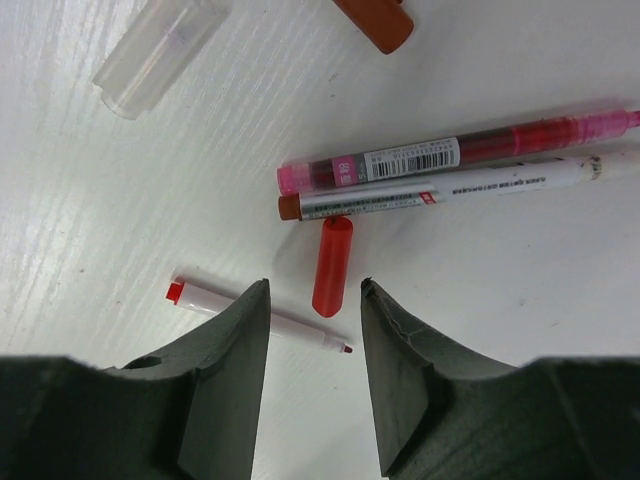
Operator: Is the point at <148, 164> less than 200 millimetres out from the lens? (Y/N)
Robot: Y.
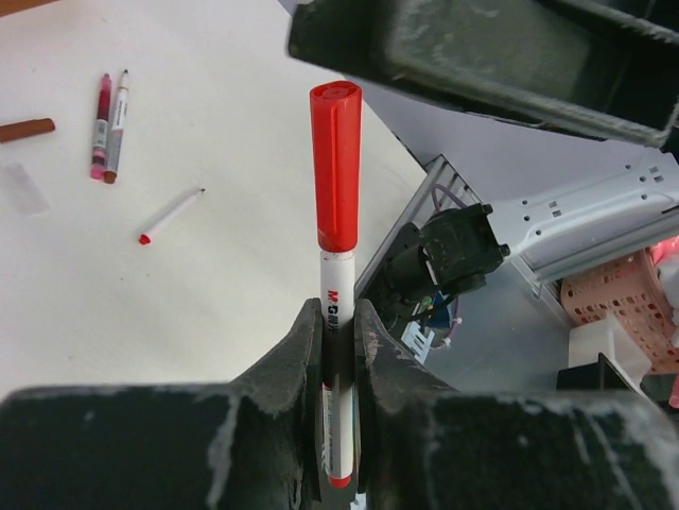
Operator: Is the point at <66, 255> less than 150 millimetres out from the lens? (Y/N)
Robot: N.
